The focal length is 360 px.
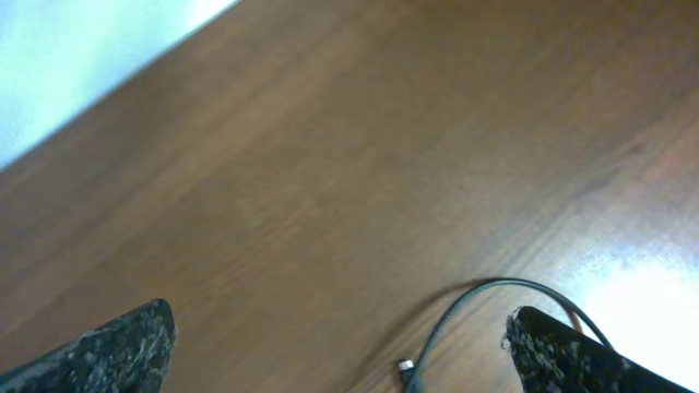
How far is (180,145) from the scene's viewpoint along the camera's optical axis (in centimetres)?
36.6

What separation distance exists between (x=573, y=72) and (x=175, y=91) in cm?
43.1

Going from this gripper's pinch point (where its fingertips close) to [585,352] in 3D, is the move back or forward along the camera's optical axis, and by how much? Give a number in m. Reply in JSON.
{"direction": "back", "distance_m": 0.025}

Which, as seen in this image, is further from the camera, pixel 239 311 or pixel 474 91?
pixel 474 91

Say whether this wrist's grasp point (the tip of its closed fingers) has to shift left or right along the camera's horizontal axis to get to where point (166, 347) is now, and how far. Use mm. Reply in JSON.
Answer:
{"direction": "left", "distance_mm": 47}

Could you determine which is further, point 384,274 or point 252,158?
point 252,158

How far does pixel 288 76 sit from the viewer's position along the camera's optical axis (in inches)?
15.14

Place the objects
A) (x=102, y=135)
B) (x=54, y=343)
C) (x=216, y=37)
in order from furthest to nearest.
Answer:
1. (x=216, y=37)
2. (x=102, y=135)
3. (x=54, y=343)

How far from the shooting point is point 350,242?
1.108 feet

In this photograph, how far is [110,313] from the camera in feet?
1.069

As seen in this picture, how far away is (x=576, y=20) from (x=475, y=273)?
12.25 inches

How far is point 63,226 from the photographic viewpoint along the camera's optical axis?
34.7 cm

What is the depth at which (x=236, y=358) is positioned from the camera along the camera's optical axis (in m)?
0.314

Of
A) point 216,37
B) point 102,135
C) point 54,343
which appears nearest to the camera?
point 54,343

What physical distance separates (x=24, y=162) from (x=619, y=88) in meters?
0.630

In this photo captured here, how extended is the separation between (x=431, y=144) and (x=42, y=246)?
1.305 feet

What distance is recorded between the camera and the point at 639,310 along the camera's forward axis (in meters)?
0.317

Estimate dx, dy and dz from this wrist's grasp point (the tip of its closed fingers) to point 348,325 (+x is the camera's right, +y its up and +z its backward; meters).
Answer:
(0.000, -0.082, -0.224)

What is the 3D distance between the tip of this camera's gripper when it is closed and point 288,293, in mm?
245

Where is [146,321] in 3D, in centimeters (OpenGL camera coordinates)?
(-4.7, -2.9, -8.1)

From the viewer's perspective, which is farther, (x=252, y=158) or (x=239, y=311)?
(x=252, y=158)

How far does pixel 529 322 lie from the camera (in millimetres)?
90

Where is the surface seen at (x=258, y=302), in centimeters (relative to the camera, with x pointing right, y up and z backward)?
(-8.5, -9.7, -32.6)

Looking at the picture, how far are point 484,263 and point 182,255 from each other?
0.285 m

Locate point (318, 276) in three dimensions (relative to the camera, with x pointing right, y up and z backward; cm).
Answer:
(-3.0, -7.4, -33.1)

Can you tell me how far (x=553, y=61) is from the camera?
0.383 meters

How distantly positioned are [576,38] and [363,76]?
0.791 ft
